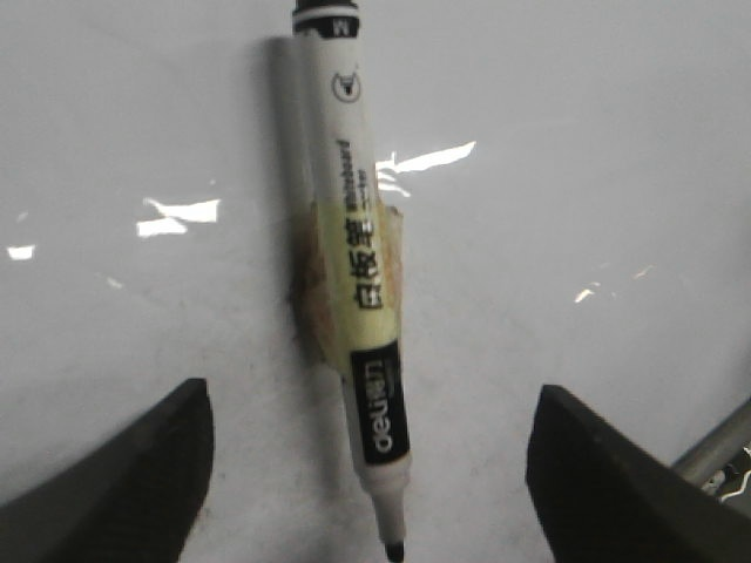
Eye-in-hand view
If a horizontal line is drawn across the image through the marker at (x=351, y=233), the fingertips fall below it.
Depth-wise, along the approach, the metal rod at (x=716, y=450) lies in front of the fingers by 124 millimeters.
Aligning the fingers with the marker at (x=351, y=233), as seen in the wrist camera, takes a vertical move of 33 millimeters up.
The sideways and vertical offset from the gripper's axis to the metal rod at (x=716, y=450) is 161 millimeters right and 108 millimeters down.
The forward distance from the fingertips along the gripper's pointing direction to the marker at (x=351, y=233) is 20 millimeters.
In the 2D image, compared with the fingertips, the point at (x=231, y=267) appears higher.
